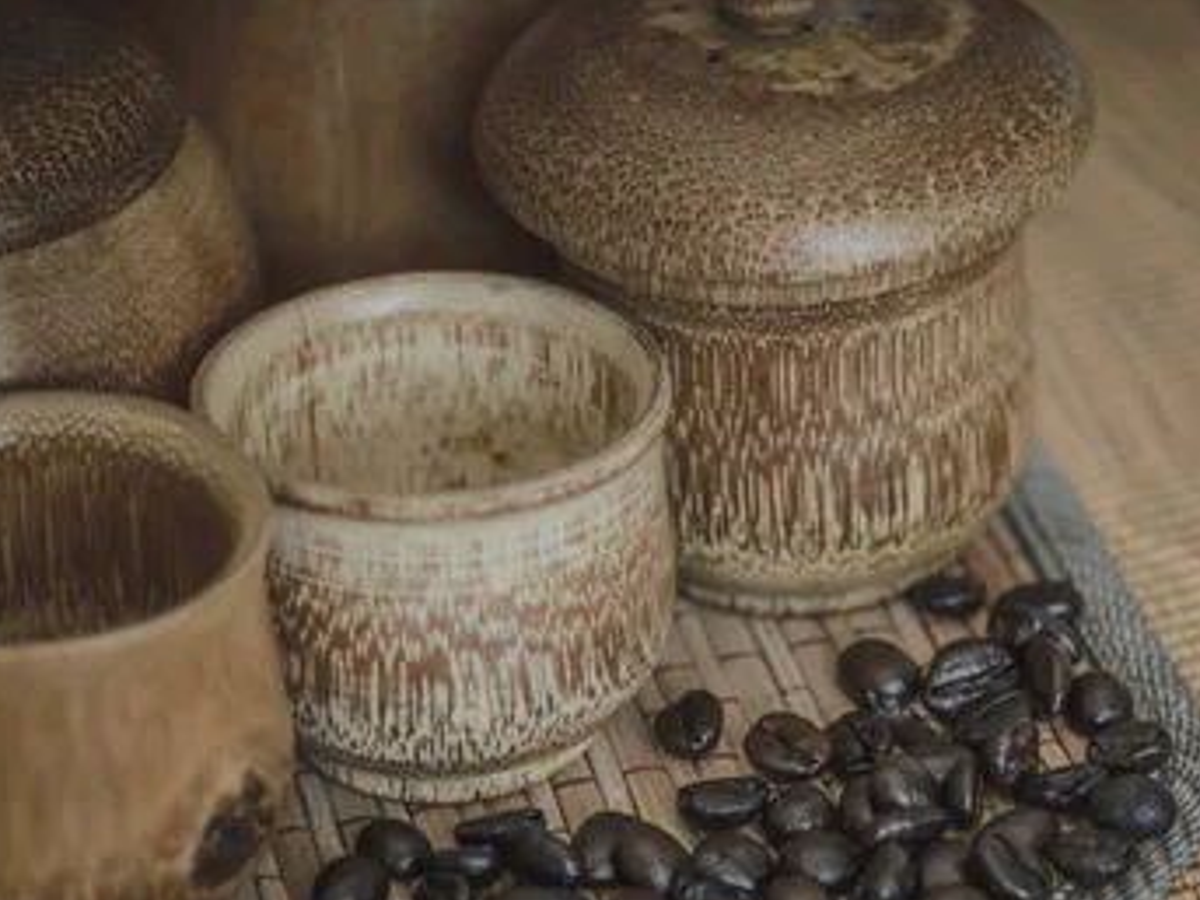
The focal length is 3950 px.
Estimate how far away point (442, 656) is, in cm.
47.1
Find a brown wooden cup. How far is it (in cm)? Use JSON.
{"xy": [33, 674], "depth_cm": 42.4}
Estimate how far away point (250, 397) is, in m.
0.496
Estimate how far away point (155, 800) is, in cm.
44.0
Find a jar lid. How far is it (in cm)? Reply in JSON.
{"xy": [785, 120], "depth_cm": 48.4}
